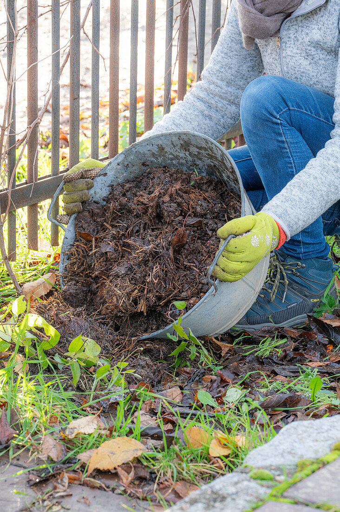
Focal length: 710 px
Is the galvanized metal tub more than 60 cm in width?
Nope.
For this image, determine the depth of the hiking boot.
143 cm.
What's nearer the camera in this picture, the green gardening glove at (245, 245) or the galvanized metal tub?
The green gardening glove.
